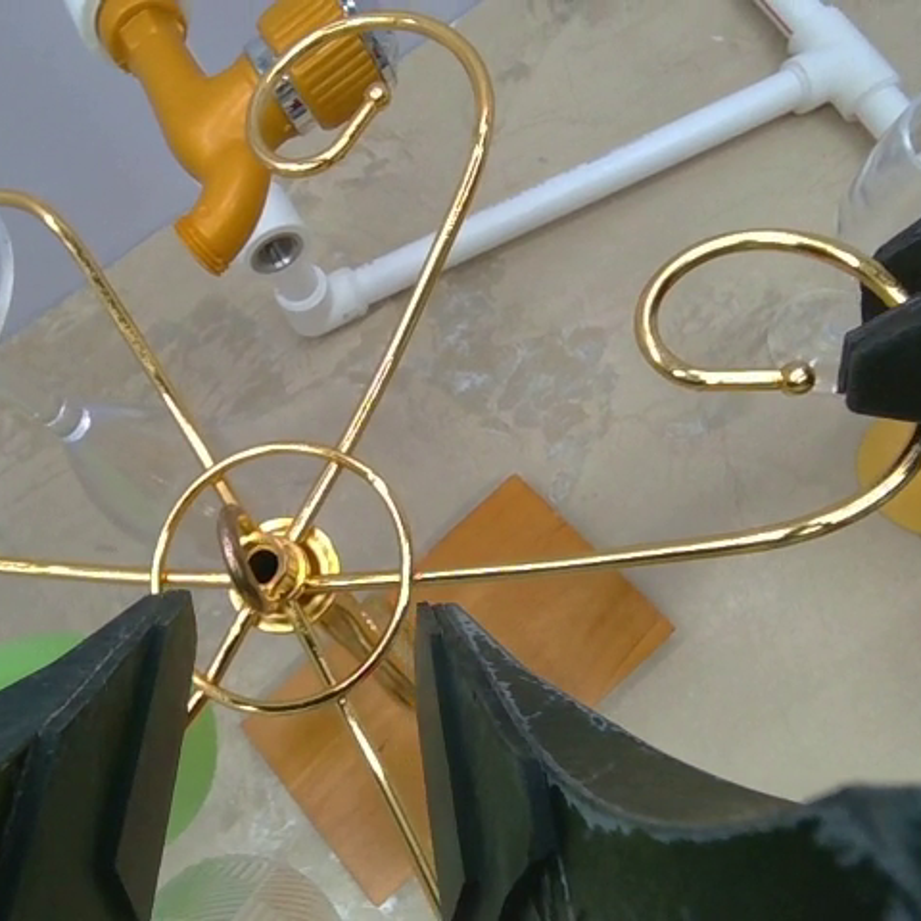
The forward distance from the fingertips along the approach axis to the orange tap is 158 mm.
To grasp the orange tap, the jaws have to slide left.
